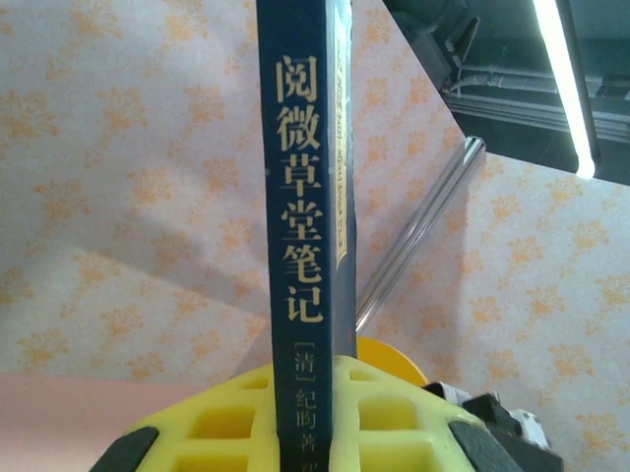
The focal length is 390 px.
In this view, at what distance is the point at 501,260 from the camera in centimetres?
67.4

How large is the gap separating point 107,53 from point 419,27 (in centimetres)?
277.3

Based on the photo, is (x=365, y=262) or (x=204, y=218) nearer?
(x=204, y=218)

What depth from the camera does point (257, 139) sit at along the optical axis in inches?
21.15

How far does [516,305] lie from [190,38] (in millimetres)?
615

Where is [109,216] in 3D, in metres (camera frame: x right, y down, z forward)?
(-0.244, -0.024, 0.468)

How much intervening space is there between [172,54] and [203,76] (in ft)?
0.135

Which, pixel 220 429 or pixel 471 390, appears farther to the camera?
pixel 471 390

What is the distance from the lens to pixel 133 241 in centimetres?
49.6

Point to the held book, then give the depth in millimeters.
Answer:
(300, 197), 54 millimeters

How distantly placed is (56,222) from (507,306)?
26.09 inches

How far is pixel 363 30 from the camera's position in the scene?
556mm

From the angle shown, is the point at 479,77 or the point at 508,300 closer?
the point at 508,300

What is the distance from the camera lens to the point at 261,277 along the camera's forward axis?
0.638 m

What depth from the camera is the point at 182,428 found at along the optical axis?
0.064 meters

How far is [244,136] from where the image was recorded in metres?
0.525

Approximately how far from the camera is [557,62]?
1.876 meters

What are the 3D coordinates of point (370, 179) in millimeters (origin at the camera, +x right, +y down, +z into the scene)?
(106, -101, 682)
